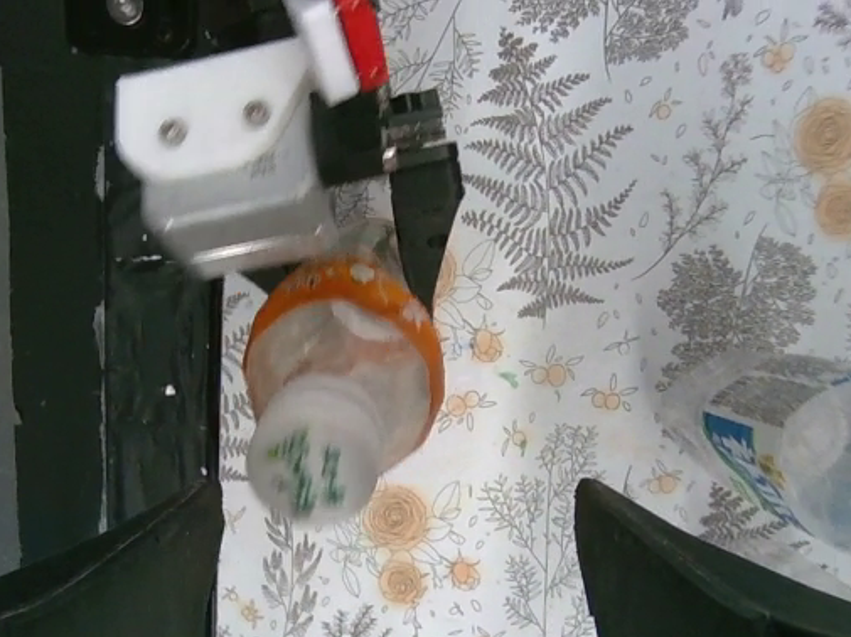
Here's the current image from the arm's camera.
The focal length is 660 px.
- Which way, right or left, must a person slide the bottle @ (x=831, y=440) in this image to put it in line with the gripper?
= left
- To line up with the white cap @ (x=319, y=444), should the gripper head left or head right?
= left
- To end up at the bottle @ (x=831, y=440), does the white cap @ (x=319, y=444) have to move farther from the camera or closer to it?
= farther
